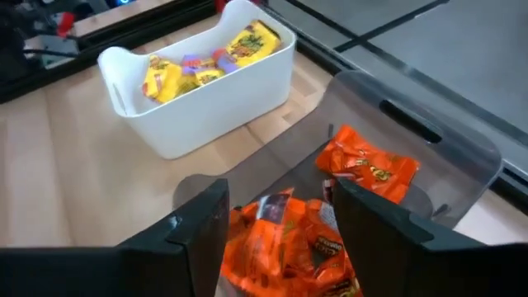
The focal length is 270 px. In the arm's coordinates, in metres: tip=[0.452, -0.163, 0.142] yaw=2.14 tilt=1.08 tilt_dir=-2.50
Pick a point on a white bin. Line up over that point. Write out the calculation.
White bin: at (199, 91)
Spot straight below the gripper: (297, 271)
Offset right in the picture ~ -0.077 m
Offset up in the picture ~ 0.143 m
Picture right, in the arm's axes = (cos(yaw), sin(yaw)) = (cos(2.14), sin(2.14)) = (-0.539, 0.842)
Picture up, in the arm's axes = (-sin(yaw), cos(yaw)) = (-0.842, -0.539)
Move = offset right * picture right + offset up * picture up = -0.077 * (-0.539, 0.842) + 0.143 * (-0.842, -0.539) = (-0.079, -0.142) m
Target = tip + move = (0.452, -0.163) + (-0.079, -0.142) = (0.373, -0.305) m
Distance to move = sqrt((-0.079)**2 + (-0.142)**2) = 0.162 m
Lined up before moving (within 0.02 m)? 0.162 >= 0.02, so no
